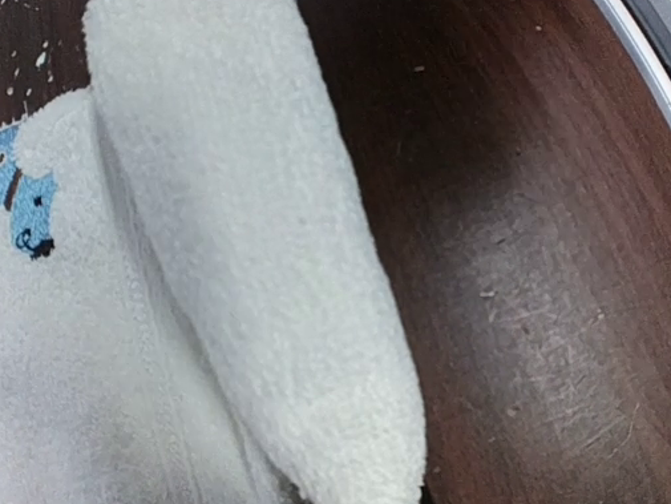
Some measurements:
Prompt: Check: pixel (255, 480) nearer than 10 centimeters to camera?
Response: Yes.

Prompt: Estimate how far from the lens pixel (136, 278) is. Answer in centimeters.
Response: Depth: 9.2 centimeters.

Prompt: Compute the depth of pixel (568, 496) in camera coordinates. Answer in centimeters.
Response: Its depth is about 10.1 centimeters.

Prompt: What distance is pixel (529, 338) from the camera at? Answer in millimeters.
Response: Around 107 millimeters.

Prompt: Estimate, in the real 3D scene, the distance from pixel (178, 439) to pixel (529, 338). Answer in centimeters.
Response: ~8.9 centimeters

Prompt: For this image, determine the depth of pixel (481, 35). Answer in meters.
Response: Roughly 0.119 meters from the viewpoint.

